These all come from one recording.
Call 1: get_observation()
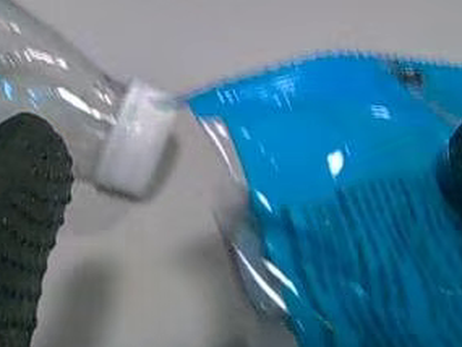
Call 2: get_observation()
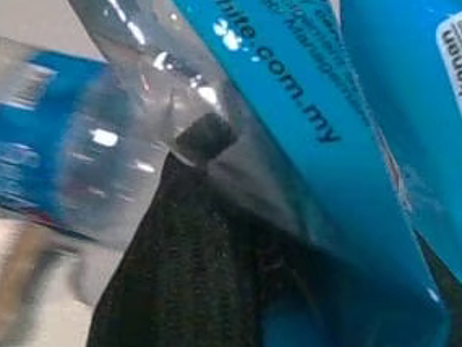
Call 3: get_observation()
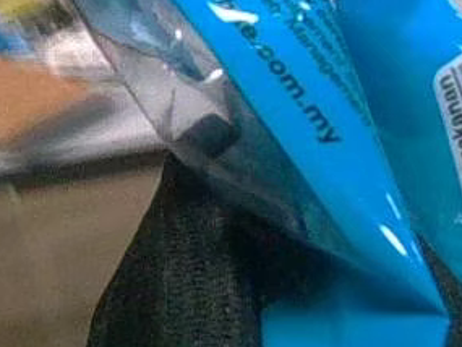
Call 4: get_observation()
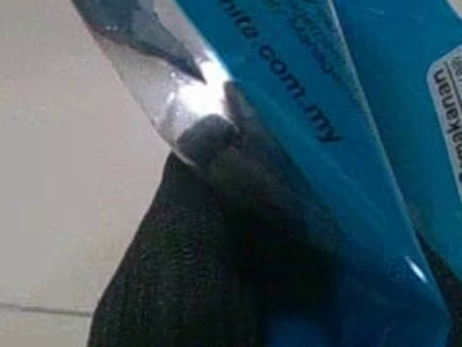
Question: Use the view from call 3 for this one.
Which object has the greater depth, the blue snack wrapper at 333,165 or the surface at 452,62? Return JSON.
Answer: {"result": "surface at 452,62"}

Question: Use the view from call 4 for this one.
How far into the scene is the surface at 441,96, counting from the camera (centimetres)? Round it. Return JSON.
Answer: {"result_cm": 11}

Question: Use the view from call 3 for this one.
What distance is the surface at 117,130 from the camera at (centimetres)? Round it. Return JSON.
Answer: {"result_cm": 40}

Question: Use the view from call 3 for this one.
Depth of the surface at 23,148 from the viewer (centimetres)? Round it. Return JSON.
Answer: {"result_cm": 39}

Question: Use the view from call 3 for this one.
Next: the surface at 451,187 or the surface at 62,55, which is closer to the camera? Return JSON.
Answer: {"result": "surface at 451,187"}

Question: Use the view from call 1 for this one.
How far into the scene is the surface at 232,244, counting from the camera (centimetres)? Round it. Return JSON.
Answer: {"result_cm": 9}

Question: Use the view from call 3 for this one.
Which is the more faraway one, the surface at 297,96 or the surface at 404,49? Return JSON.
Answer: {"result": "surface at 404,49"}

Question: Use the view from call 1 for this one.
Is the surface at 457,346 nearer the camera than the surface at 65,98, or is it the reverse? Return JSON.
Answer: {"result": "surface at 457,346"}

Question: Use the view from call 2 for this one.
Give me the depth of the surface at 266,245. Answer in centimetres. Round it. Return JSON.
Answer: {"result_cm": 7}

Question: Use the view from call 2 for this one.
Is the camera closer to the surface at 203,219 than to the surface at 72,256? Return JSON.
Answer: {"result": true}

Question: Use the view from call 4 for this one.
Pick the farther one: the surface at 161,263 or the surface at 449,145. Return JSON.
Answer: {"result": "surface at 449,145"}

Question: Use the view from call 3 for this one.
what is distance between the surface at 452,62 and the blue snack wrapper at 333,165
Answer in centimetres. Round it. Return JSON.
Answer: {"result_cm": 5}

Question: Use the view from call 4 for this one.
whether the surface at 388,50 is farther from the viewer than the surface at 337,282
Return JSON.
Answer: {"result": true}

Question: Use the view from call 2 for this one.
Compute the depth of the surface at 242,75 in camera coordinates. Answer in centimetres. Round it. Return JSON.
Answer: {"result_cm": 6}

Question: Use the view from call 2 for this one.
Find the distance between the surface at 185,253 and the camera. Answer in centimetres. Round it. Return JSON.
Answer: {"result_cm": 7}

